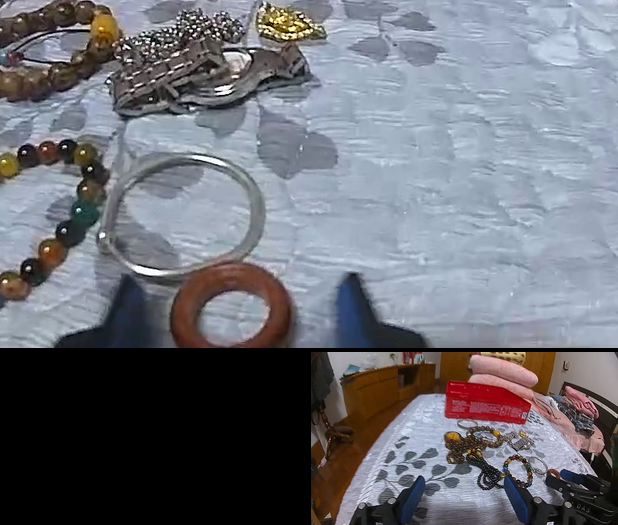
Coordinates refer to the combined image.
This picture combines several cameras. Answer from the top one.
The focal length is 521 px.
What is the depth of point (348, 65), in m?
0.191
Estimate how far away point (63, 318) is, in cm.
12.6
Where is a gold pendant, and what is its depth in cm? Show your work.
Location: (287, 25)
Edges: (256, 19), (325, 32)
Size in the image = sqrt((325 - 256)**2 + (32 - 19)**2) = 70 px
Physical size ~ 2.9 cm
Depth = focal length * physical size / size in the image = 521 * 2.9 / 70 = 21.6 cm
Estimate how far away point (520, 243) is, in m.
0.127
